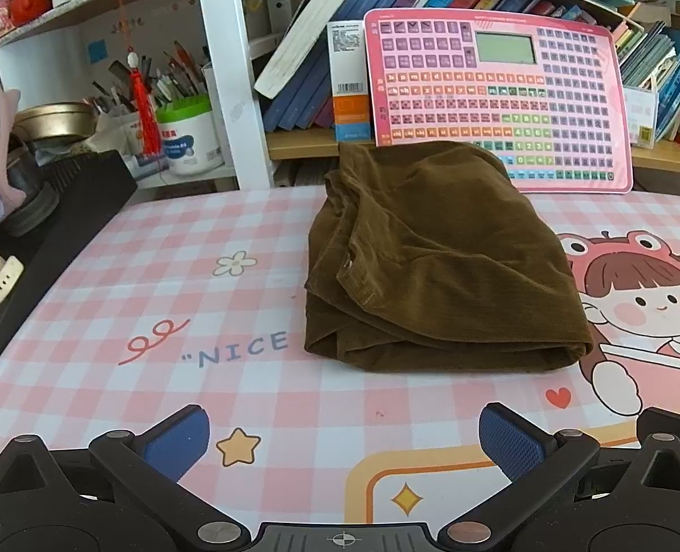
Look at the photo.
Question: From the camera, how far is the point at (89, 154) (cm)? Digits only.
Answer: 51.6

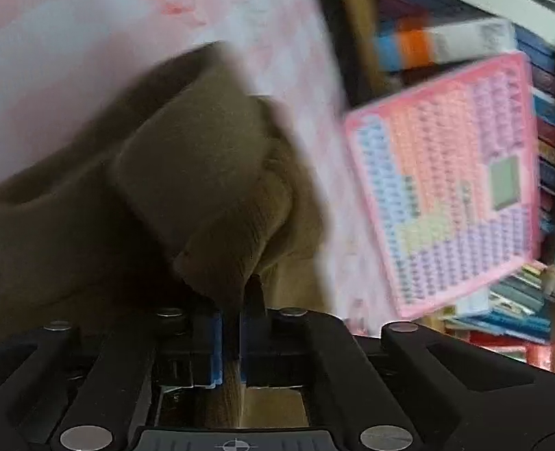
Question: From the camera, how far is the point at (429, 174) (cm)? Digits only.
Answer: 52.7

